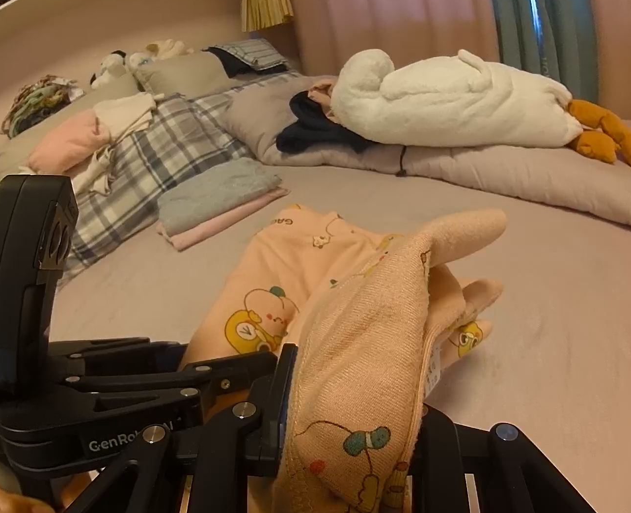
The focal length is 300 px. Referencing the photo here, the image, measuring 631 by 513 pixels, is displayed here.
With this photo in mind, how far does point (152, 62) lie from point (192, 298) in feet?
3.755

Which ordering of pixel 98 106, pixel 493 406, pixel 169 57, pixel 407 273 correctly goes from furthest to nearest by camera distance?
pixel 169 57 > pixel 98 106 > pixel 493 406 > pixel 407 273

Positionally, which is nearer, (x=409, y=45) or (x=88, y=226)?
(x=88, y=226)

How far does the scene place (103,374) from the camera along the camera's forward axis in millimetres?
125

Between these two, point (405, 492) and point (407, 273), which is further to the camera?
point (407, 273)

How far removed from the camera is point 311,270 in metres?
0.188

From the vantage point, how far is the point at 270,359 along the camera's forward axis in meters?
0.154

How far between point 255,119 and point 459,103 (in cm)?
58.6

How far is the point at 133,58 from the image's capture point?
91.1 centimetres

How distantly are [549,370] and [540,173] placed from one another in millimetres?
364

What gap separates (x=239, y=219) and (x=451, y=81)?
0.483m

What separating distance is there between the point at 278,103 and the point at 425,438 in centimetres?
93.7

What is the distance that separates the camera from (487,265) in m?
0.327

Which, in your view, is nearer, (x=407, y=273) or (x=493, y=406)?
(x=407, y=273)

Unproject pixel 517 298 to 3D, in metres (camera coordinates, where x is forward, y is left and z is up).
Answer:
(0.269, -0.217, -0.043)

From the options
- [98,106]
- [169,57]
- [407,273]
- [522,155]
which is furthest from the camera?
[169,57]

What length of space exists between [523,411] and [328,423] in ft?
0.690

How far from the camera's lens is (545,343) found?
21.6cm

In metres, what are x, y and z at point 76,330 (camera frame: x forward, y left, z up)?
(0.398, 0.424, -0.122)

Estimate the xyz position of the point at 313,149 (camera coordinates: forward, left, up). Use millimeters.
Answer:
(723, 8, 269)

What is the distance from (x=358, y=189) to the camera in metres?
0.584

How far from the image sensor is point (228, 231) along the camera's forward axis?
555mm

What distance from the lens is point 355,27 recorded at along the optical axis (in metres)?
1.118
